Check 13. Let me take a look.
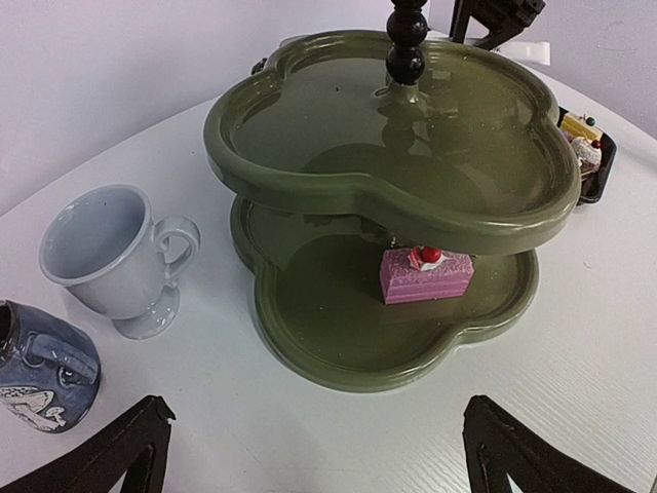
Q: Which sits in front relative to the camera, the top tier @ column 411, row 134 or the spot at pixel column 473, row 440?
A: The spot at pixel column 473, row 440
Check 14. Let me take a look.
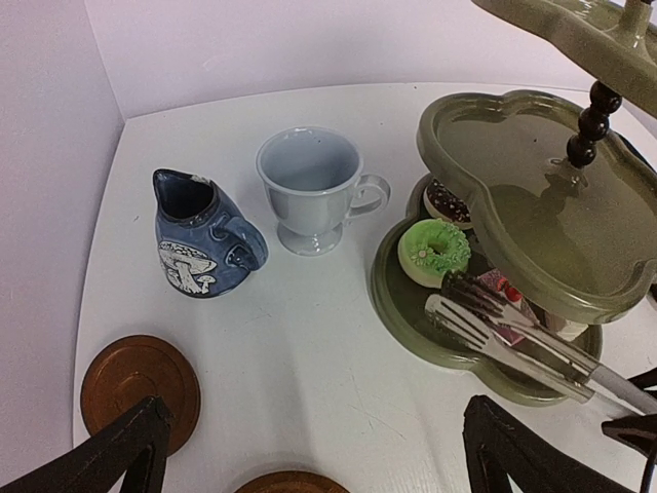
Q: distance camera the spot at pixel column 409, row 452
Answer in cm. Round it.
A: 23 cm
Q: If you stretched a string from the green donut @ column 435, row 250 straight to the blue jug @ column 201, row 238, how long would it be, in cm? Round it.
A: 20 cm
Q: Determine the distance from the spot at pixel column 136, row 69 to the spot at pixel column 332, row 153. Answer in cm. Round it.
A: 37 cm
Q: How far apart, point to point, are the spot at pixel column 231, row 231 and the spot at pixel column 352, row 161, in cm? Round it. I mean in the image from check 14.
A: 12 cm
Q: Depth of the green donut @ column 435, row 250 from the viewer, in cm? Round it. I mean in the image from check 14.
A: 30 cm
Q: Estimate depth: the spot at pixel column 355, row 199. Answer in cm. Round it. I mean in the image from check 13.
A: 15 cm
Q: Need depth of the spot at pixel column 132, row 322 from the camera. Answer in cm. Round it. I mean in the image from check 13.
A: 24 cm
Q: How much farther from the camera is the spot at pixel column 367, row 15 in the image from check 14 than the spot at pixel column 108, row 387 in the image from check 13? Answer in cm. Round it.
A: 24 cm
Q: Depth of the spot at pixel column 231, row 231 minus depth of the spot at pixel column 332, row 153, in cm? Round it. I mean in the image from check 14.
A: -5 cm
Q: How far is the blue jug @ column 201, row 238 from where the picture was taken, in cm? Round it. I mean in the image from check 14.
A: 26 cm
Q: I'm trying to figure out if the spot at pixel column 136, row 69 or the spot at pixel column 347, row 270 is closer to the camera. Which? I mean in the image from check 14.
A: The spot at pixel column 347, row 270
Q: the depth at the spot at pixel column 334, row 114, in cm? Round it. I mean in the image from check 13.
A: 20 cm
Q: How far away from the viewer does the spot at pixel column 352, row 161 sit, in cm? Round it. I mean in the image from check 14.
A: 29 cm
